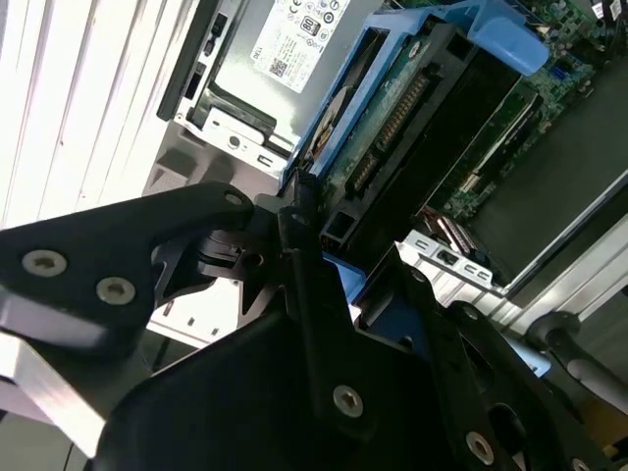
Q: Tell me which of point (427, 57) and point (600, 173) sits nearer to the lens.
A: Point (427, 57).
Q: Check if point (54, 299) is closer to camera than point (156, 44). Answer yes or no.
A: Yes.
Q: Given point (113, 183) and point (397, 109), return the one farther from the camera.
A: Point (113, 183).
